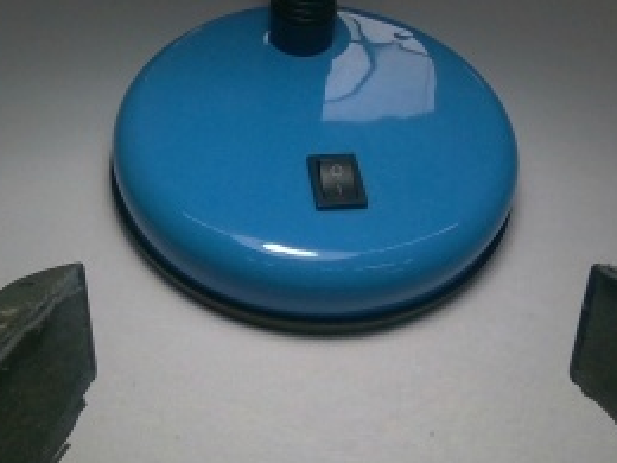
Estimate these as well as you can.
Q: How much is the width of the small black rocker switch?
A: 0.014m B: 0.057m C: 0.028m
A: A
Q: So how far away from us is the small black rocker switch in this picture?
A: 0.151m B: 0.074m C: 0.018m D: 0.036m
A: A
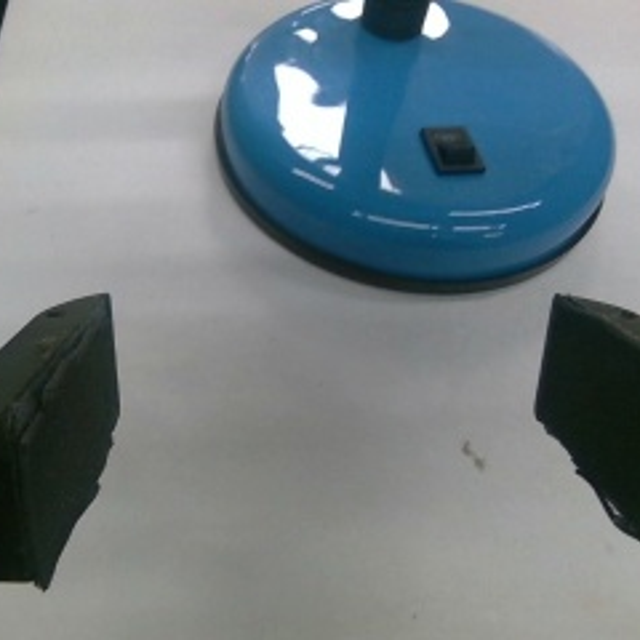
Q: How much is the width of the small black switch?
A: 0.014m.
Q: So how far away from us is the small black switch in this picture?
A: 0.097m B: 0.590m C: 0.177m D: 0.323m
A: C
